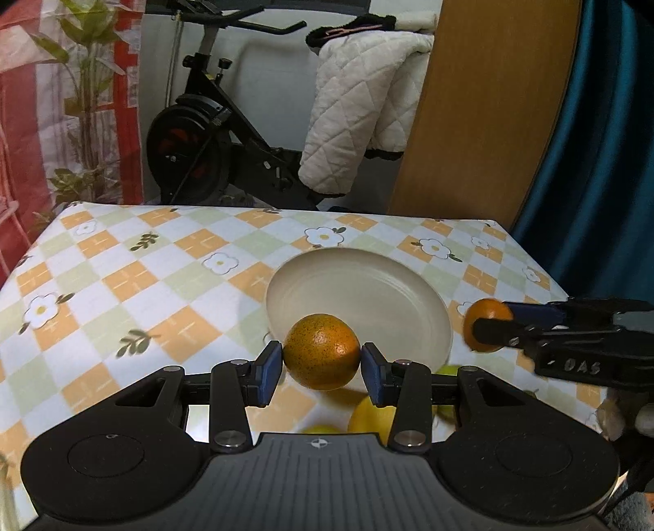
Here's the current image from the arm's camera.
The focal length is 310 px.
camera-to-white quilt at <360, 114> minus camera-to-wooden panel at <482, 102>, in m? 0.206 metres
Quick one: depth of the beige plate at <368, 286>, in m? 0.362 metres
What's the as-the-crow-flies distance from the beige plate at <368, 286> to pixel <408, 413>, in m? 0.294 metres
Judging from the image, how far is the table at <164, 286> from the wooden panel at <482, 102>, in m? 0.677 metres
the depth at the table at <164, 286>, in m? 0.316 metres
Given the lemon at <370, 419> and the exercise bike at <204, 135>, return the one farther from the camera. The exercise bike
Tell me which of pixel <398, 240> and pixel <458, 217> sits nearer to the lens. Pixel <398, 240>
